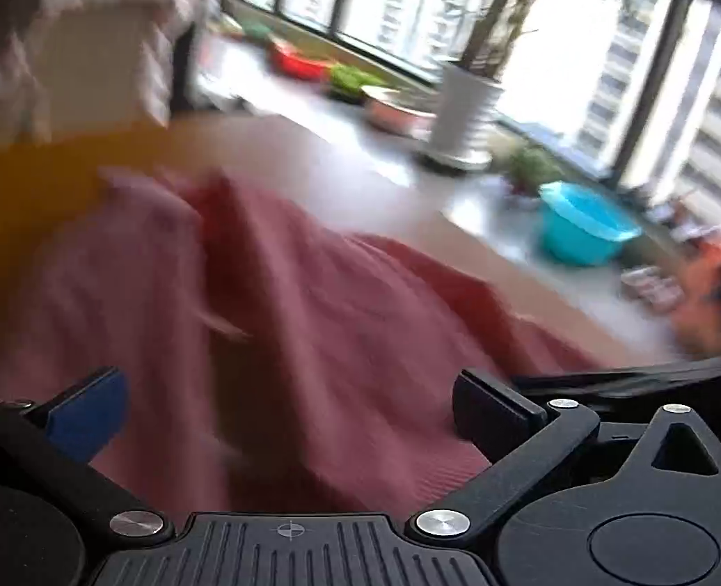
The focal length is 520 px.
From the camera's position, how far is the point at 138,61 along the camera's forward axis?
0.841 metres

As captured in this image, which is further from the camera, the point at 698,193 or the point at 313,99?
the point at 313,99

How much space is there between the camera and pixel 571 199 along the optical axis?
5.956 feet

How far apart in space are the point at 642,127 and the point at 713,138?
12.56 inches

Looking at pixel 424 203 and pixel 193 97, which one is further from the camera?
pixel 193 97

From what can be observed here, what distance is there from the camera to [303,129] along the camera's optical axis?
560mm

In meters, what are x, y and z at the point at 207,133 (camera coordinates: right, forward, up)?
(-0.151, 0.485, 0.158)

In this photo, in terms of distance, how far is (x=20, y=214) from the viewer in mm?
301

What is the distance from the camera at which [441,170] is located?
2.007m

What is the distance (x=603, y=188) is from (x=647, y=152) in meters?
0.255

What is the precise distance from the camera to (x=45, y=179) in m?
0.343

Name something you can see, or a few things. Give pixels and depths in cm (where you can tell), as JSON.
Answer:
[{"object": "blue basin", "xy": [578, 225], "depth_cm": 164.5}, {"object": "white plant pot", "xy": [461, 113], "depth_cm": 186.3}, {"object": "garment", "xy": [343, 330]}]

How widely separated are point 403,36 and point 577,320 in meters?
2.479

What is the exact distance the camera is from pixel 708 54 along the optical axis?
151.9cm

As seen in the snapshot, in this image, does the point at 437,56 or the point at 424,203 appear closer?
the point at 424,203

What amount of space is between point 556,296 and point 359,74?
2.347 meters

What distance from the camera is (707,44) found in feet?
4.933

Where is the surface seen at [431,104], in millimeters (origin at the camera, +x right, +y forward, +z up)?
(345, 2296, 865)
